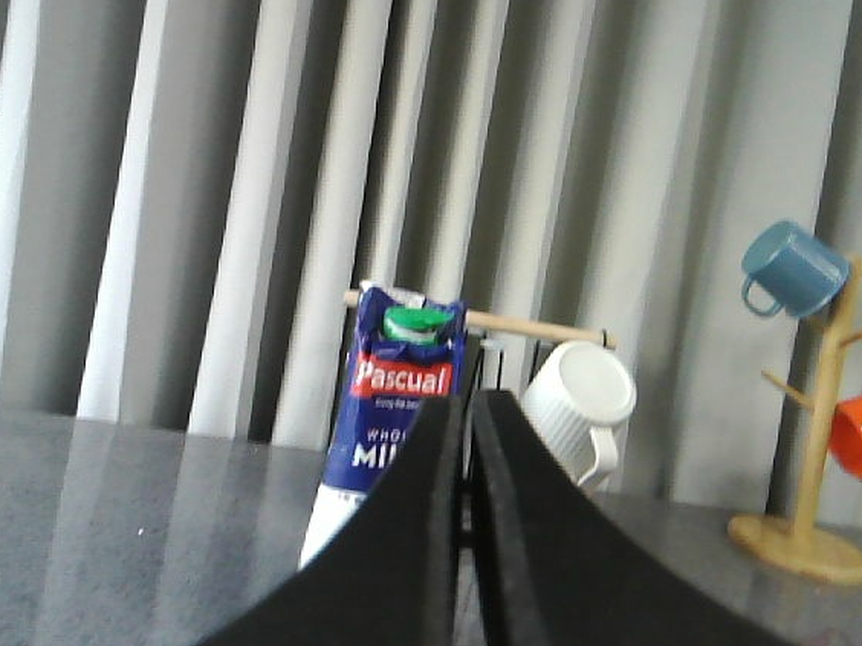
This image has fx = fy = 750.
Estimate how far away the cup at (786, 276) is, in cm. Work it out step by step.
Actual size ≈ 9.3 cm
Opposite edges: (747, 249), (826, 304)
Size in the image = sqrt((826 - 747)^2 + (304 - 249)^2) = 96 px
Distance from the camera = focal length * actual size / size in the image = 750 * 9.3 / 96 = 72.7 cm
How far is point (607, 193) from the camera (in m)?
0.840
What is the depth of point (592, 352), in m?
0.616
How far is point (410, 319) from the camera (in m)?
0.375
